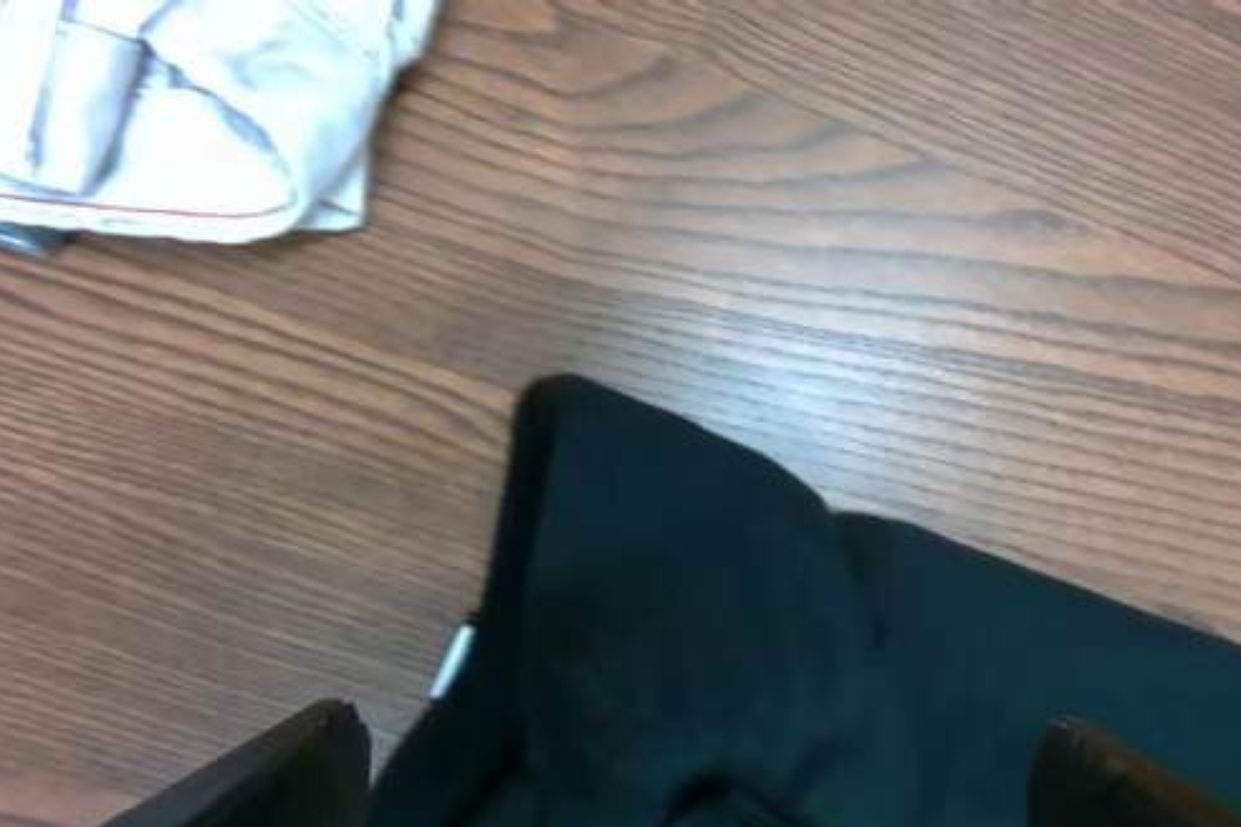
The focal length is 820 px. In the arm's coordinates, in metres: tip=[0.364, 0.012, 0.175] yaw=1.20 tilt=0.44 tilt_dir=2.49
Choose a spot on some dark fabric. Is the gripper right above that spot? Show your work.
Dark fabric: pixel (734, 732)
Where the gripper would land: (631, 543)
Error right in the picture ≈ 0.034 m
Error up in the picture ≈ -0.064 m
Picture right, in the arm's axes = (cos(yaw), sin(yaw)) = (cos(1.20), sin(1.20)) = (0.362, 0.932)
Picture up, in the arm's axes = (-sin(yaw), cos(yaw)) = (-0.932, 0.362)
Move = error right × picture right + error up × picture up = 0.034 × (0.362, 0.932) + (-0.064) × (-0.932, 0.362) = (0.072, 0.009) m
Target = tip + move = (0.364, 0.012) + (0.072, 0.009) = (0.436, 0.021) m
Distance to move = √(0.072² + 0.009²) = 0.073 m
Lined up (within 0.02 m)? 0.073 ≥ 0.02, so no
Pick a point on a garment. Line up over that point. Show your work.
Garment: pixel (160, 117)
Where the gripper would land: (631, 543)
Error right in the picture ≈ -0.123 m
Error up in the picture ≈ 0.116 m
Picture right, in the arm's axes = (cos(yaw), sin(yaw)) = (cos(1.20), sin(1.20)) = (0.362, 0.932)
Picture up, in the arm's axes = (-sin(yaw), cos(yaw)) = (-0.932, 0.362)
Move = error right × picture right + error up × picture up = -0.123 × (0.362, 0.932) + 0.116 × (-0.932, 0.362) = (-0.153, -0.073) m
Target = tip + move = (0.364, 0.012) + (-0.153, -0.073) = (0.211, -0.061) m
Distance to move = √((-0.153)² + (-0.073)²) = 0.170 m
Lined up before moving (within 0.02 m)? 0.170 ≥ 0.02, so no
